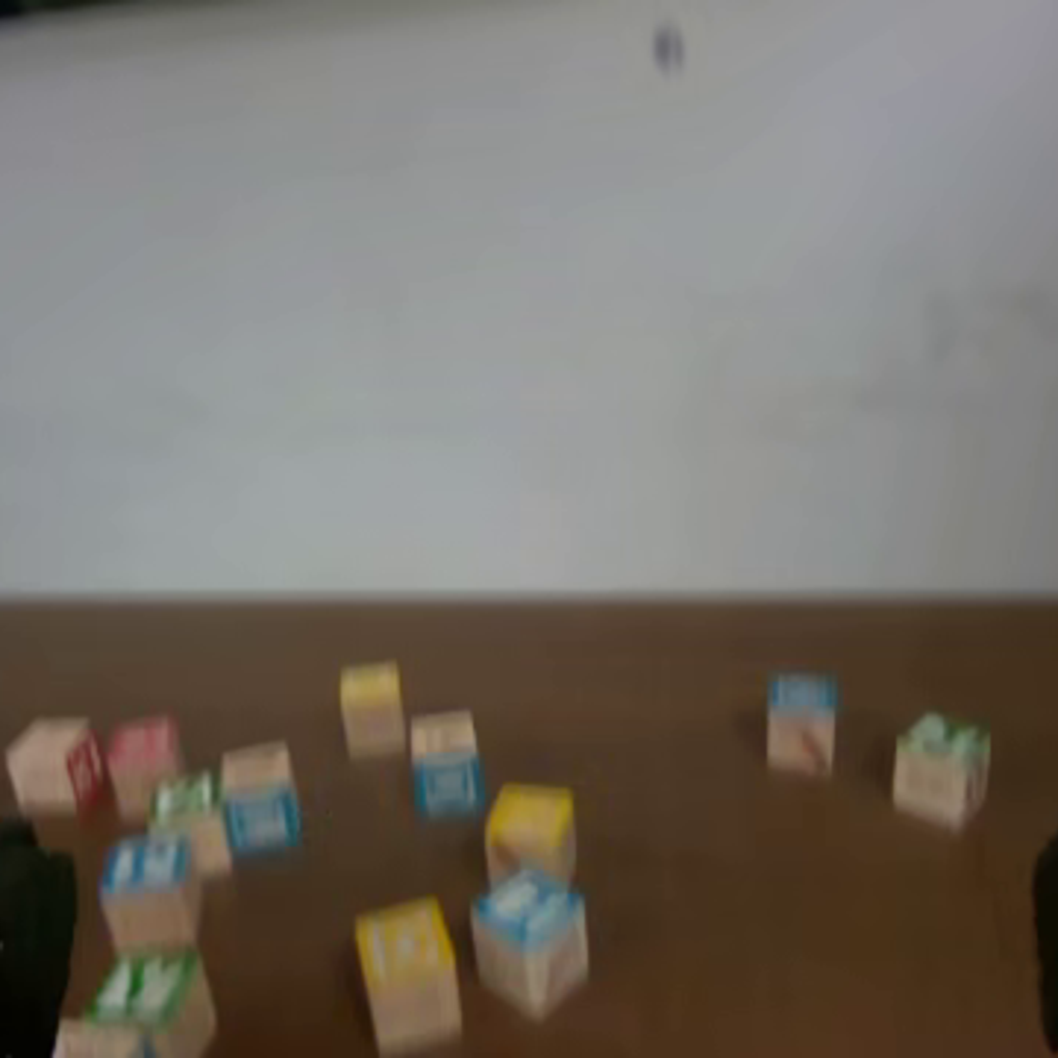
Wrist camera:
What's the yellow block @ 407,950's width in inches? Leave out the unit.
1.2

